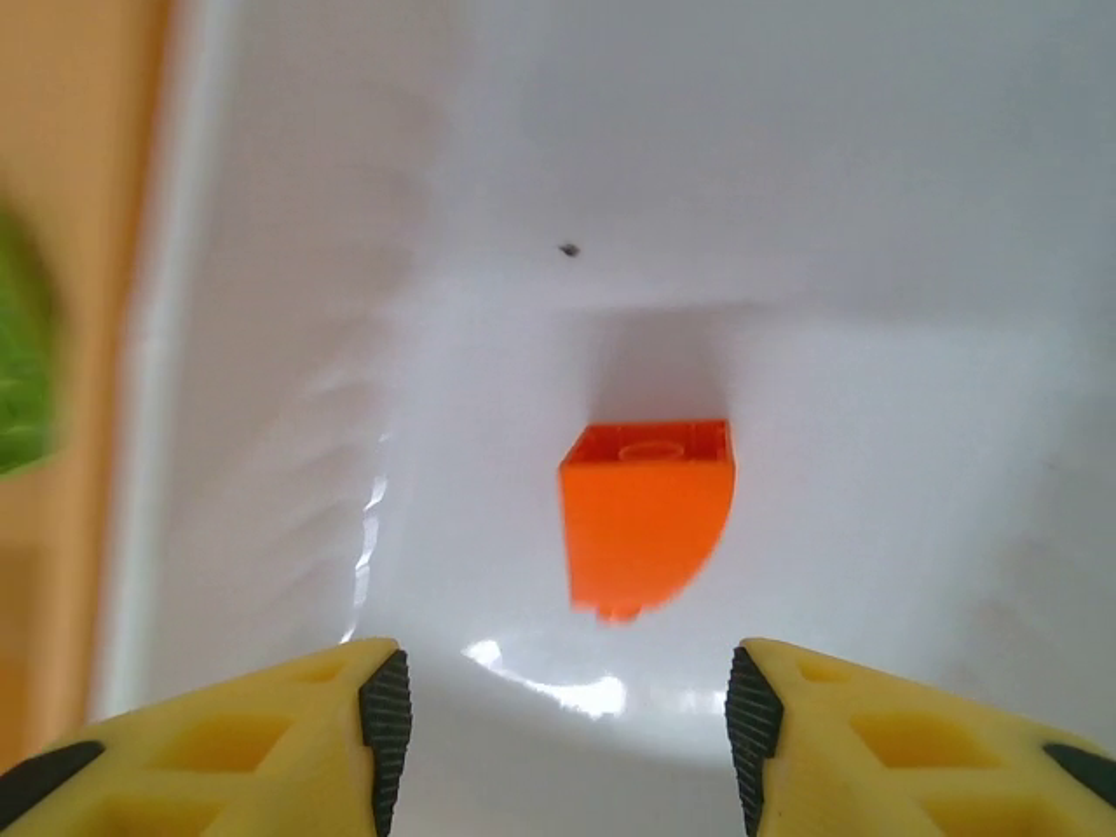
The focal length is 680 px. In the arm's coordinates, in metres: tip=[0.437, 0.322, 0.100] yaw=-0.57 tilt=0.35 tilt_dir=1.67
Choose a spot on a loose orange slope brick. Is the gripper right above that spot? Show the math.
Loose orange slope brick: at (647, 517)
Spot straight below the gripper: (605, 575)
Offset right in the picture ≈ 0.008 m
Offset up in the picture ≈ 0.012 m
Picture right, in the arm's axes = (cos(yaw), sin(yaw)) = (cos(-0.57), sin(-0.57)) = (0.842, -0.540)
Picture up, in the arm's axes = (-sin(yaw), cos(yaw)) = (0.540, 0.842)
Move = offset right × picture right + offset up × picture up = 0.008 × (0.842, -0.540) + 0.012 × (0.540, 0.842) = (0.013, 0.006) m
Goal = tip + move = (0.437, 0.322) + (0.013, 0.006) = (0.450, 0.328) m
Length of the move = √(0.013² + 0.006²) = 0.014 m
Lined up (within 0.02 m)? 0.014 < 0.02, so yes
